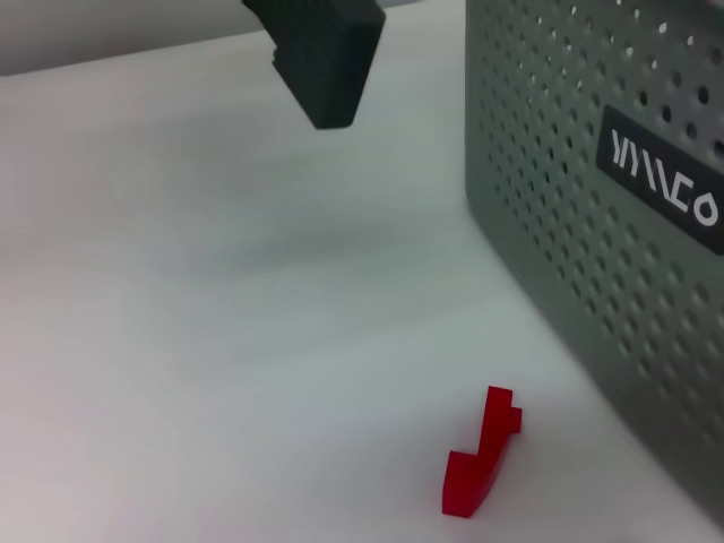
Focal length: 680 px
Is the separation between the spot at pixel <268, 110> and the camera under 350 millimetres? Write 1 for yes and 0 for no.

0

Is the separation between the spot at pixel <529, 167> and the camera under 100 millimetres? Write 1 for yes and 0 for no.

0

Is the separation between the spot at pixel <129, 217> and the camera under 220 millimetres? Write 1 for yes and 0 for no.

0

